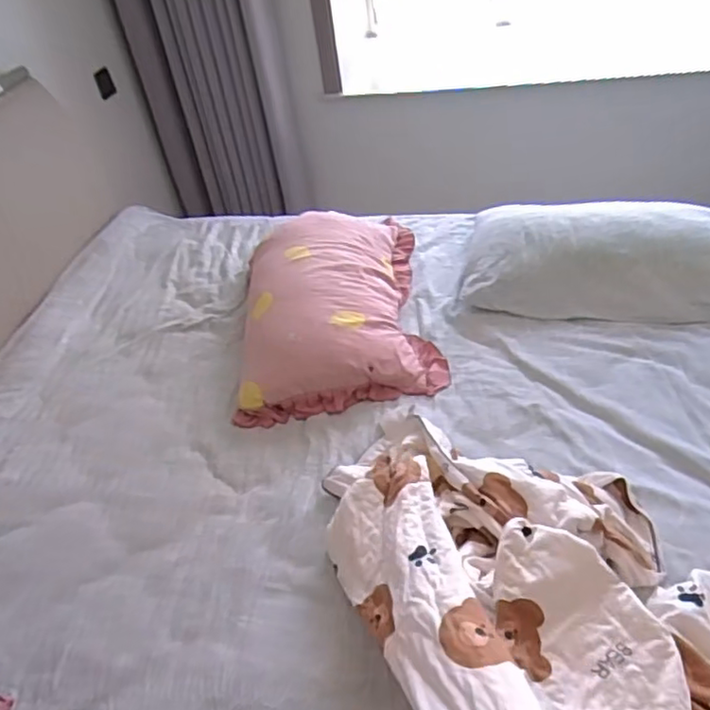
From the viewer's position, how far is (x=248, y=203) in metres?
2.797

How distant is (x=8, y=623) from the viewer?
1.048m

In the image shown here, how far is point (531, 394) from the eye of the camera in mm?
1314

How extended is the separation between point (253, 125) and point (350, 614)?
6.952 ft

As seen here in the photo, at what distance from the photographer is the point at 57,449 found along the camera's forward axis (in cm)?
136.3

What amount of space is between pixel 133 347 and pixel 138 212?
703 mm

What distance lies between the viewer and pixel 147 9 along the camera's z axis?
2377 mm

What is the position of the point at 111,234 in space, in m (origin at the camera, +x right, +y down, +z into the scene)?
(-0.748, -0.367, 2.000)

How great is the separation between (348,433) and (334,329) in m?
0.223

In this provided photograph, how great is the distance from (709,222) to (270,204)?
176.5 cm

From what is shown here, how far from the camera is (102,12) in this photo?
2.365 m

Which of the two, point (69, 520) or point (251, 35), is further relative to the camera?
point (251, 35)

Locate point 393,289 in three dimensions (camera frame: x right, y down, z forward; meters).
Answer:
(0.097, -0.161, 1.600)

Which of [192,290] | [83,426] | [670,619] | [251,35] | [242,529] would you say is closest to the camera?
[670,619]

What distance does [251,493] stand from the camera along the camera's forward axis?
119.8cm

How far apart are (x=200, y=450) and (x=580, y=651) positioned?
81.8cm

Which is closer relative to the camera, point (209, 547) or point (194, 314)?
point (209, 547)

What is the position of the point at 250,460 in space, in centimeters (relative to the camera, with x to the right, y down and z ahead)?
(-20.7, 21.0, 127.0)

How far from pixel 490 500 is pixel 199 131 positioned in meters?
2.189

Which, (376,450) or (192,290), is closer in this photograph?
(376,450)

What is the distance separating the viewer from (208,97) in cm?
256.3

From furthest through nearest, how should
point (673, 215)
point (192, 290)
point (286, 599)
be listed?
point (192, 290), point (673, 215), point (286, 599)

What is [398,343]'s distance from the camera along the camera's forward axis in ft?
4.741
